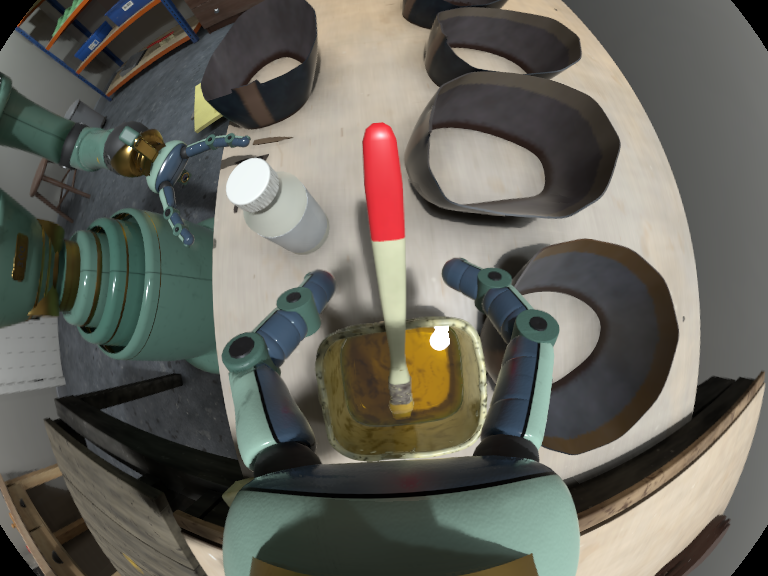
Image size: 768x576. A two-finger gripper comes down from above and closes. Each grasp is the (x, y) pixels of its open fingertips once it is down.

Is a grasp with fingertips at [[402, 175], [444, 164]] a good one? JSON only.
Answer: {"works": true}

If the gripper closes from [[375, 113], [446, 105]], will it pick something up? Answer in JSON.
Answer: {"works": false, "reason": "off_balance"}

